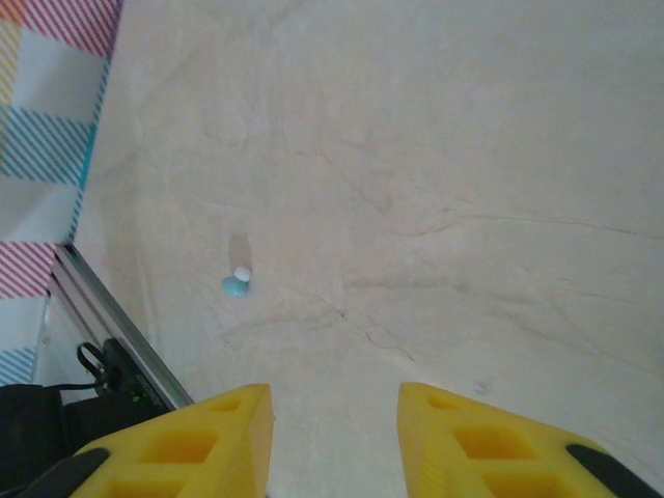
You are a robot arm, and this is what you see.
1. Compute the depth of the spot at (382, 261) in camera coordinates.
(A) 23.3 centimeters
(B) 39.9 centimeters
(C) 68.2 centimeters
A
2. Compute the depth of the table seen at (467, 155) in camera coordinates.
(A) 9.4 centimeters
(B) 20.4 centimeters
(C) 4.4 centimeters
B
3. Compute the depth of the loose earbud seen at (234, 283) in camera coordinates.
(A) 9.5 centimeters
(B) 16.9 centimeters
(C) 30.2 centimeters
C
